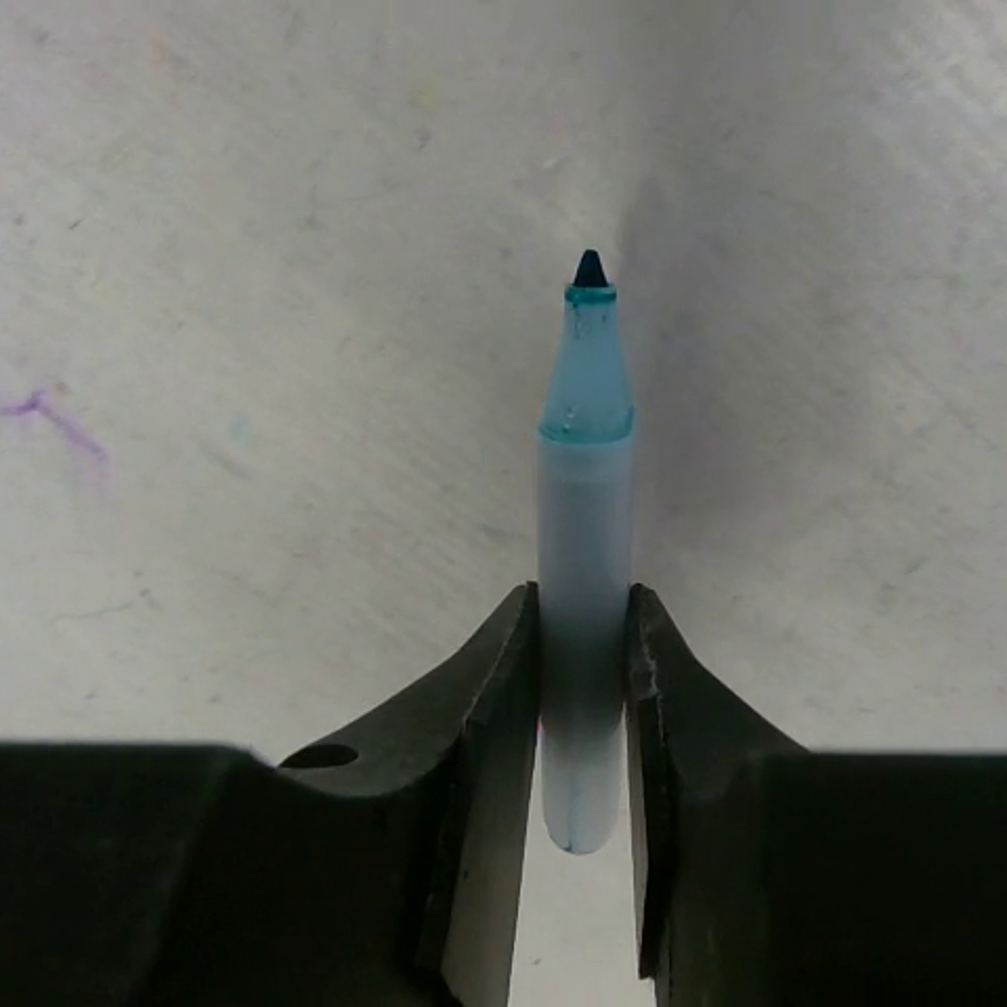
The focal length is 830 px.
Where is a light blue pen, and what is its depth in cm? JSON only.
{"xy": [584, 491], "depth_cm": 12.0}
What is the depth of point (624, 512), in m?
0.125
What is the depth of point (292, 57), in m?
0.127
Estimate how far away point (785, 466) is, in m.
0.149
